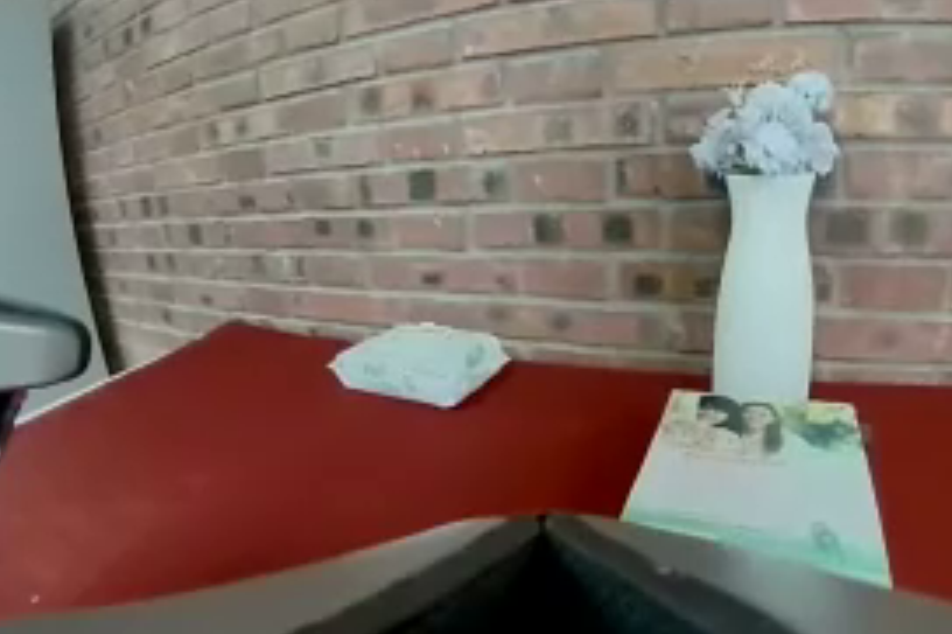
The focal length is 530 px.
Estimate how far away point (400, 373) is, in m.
0.568
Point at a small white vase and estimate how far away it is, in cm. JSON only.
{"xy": [761, 359], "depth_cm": 45.4}
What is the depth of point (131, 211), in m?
0.973
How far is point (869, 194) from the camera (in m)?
0.483
